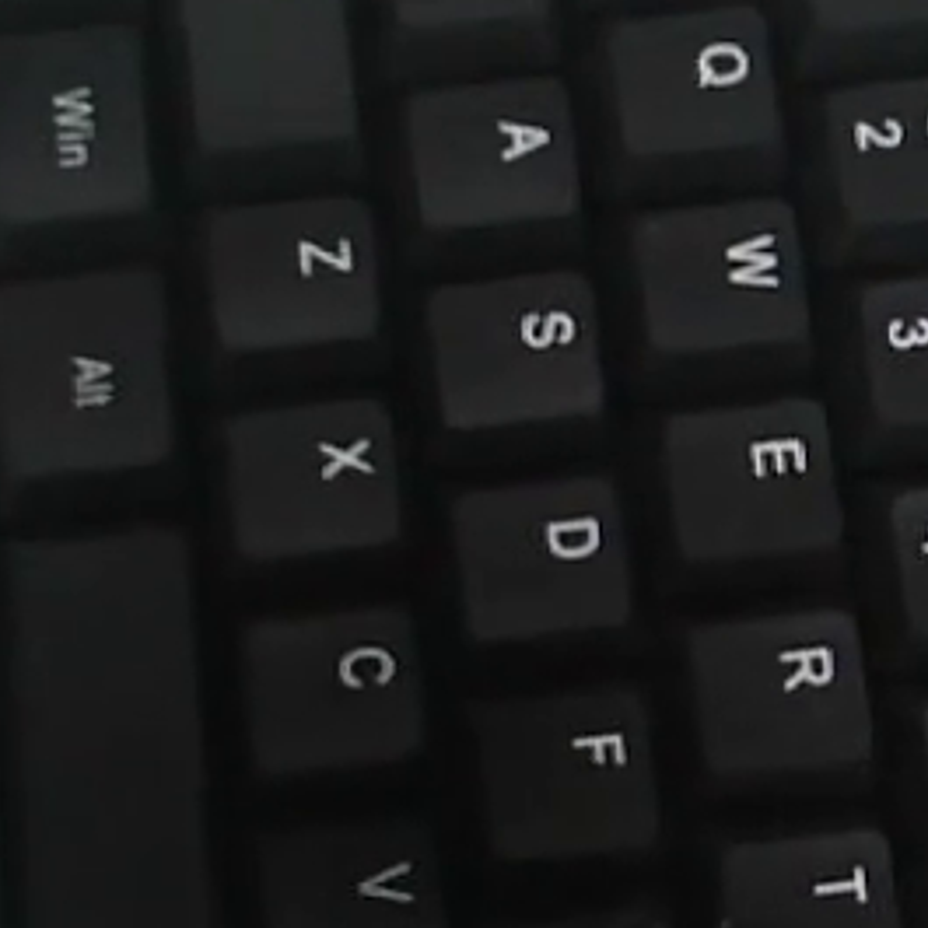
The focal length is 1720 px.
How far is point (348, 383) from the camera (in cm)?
15.2
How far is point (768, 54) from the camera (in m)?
0.156
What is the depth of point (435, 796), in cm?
14.5
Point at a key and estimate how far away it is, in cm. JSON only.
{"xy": [264, 47], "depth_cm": 15.5}
